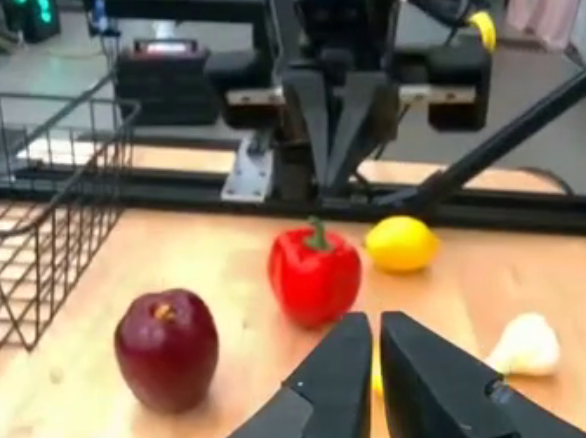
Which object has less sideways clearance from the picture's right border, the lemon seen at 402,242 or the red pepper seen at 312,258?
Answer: The lemon
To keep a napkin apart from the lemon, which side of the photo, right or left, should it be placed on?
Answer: Left
